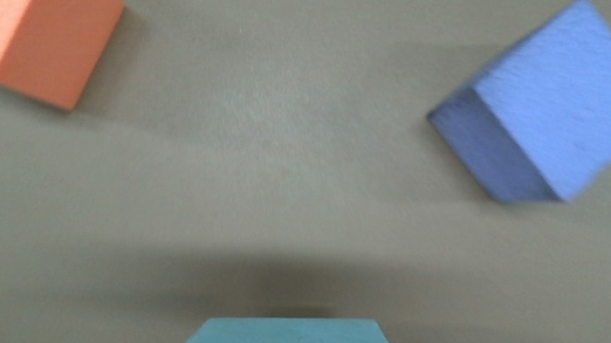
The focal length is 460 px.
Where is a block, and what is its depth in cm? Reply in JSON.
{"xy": [564, 101], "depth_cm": 17.5}
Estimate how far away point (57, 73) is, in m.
0.20
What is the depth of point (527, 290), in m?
0.24
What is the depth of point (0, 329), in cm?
22.2
